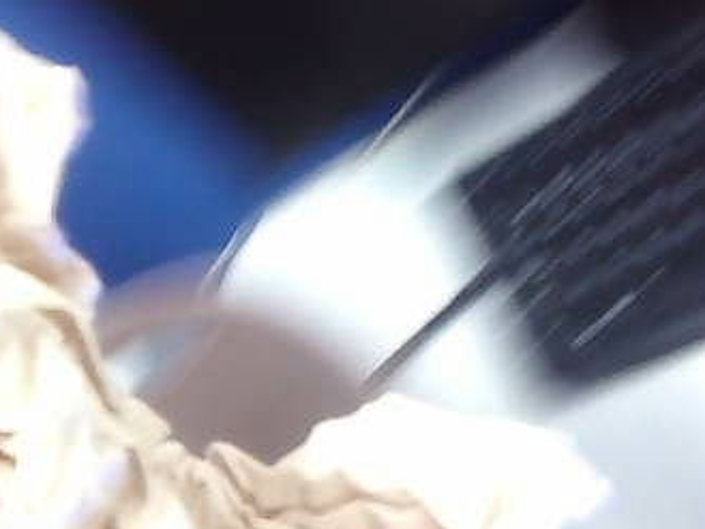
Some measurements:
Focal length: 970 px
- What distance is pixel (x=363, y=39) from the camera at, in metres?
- Approximately 0.433m.
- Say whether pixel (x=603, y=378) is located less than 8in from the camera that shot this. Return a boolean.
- False
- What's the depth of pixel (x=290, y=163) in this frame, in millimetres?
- I'd estimate 476mm.
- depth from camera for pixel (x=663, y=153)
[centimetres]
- Roughly 50.4cm from the viewpoint.
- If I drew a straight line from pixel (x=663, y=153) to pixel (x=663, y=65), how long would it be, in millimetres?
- Straight line: 54mm.
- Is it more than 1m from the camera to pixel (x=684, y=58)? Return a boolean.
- False
